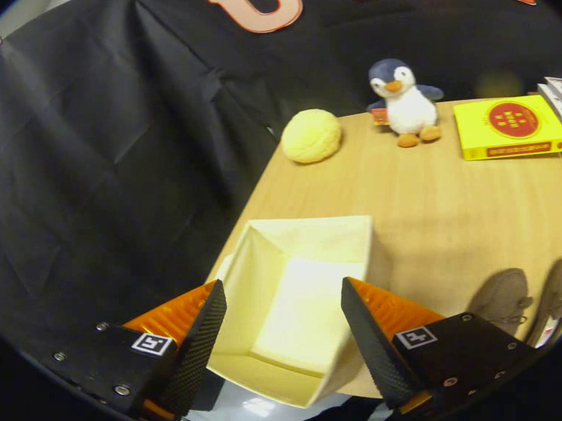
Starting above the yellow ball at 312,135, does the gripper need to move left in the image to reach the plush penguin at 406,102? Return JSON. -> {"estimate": "no"}
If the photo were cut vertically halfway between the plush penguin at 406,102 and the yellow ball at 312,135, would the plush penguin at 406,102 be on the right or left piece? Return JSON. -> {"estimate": "right"}
